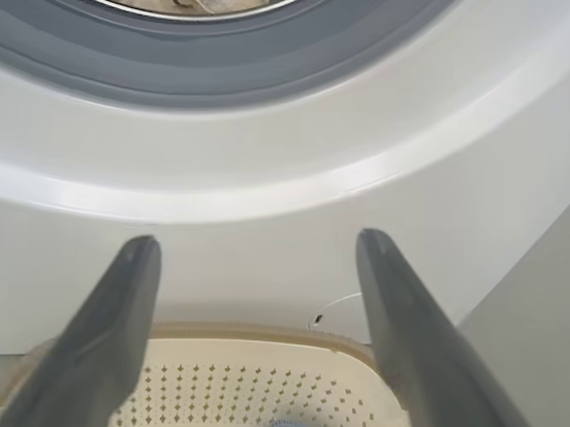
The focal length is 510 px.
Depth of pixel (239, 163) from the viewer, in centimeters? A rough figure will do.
32 cm.

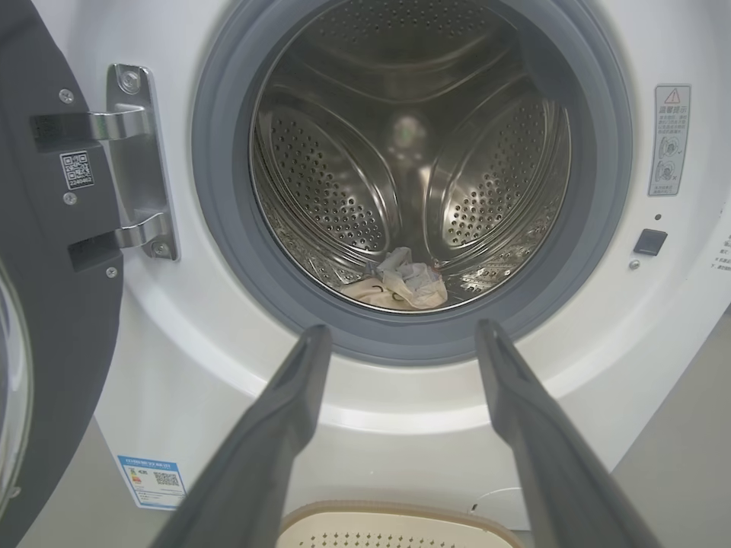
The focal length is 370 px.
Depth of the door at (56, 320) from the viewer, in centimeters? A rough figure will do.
24 cm.

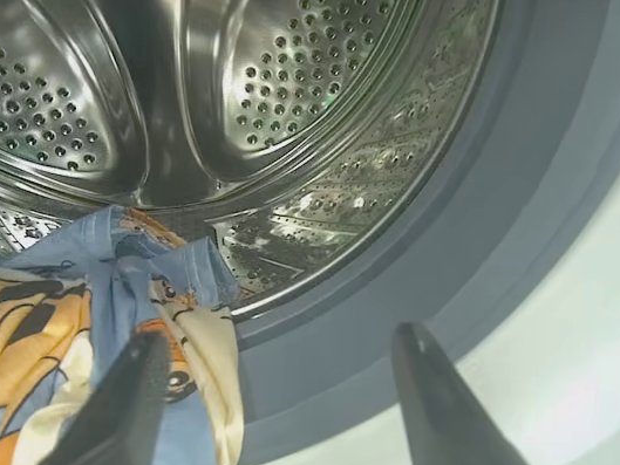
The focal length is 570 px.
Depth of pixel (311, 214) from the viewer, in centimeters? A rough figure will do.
51 cm.

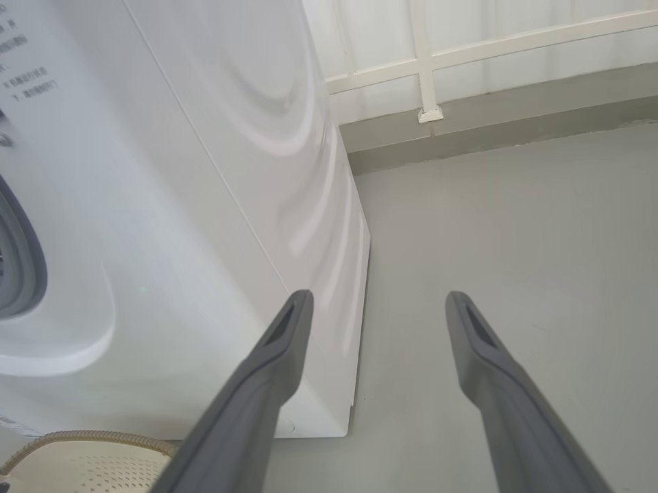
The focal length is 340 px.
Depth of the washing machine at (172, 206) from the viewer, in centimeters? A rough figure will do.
22 cm.

